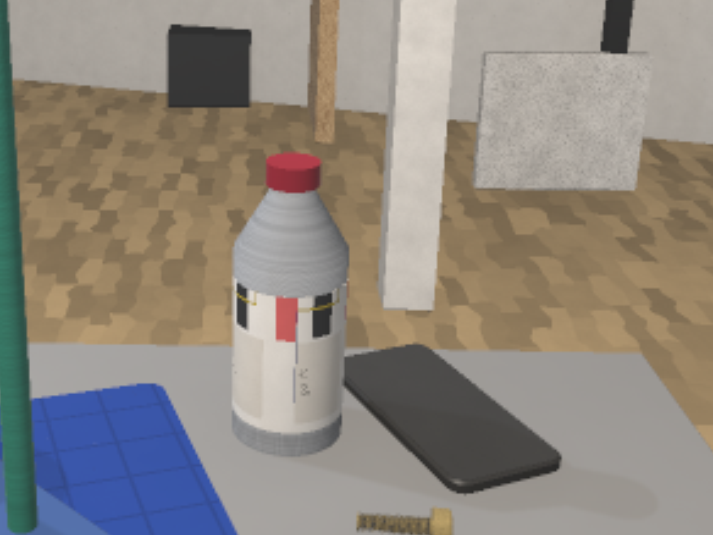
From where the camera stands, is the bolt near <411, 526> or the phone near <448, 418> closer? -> The bolt.
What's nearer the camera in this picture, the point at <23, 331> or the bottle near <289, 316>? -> The point at <23, 331>.
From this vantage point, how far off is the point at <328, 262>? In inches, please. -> 23.2 in.
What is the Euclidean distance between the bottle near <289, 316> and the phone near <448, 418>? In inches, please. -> 5.0 in.
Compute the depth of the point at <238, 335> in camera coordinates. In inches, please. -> 24.1 in.
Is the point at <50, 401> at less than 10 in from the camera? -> No.
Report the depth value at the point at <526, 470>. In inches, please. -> 24.4 in.
